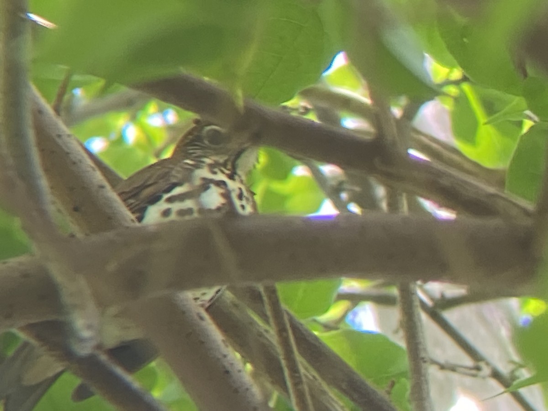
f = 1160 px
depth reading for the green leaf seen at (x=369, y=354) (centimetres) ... 63.0
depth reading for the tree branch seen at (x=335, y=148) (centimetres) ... 46.7
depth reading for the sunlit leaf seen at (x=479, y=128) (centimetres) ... 67.0
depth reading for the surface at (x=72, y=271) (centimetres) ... 38.1
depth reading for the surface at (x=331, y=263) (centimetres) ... 40.2
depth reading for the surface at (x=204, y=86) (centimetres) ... 48.3
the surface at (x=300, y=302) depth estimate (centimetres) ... 62.6
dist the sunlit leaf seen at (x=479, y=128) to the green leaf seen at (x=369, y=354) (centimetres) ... 14.8
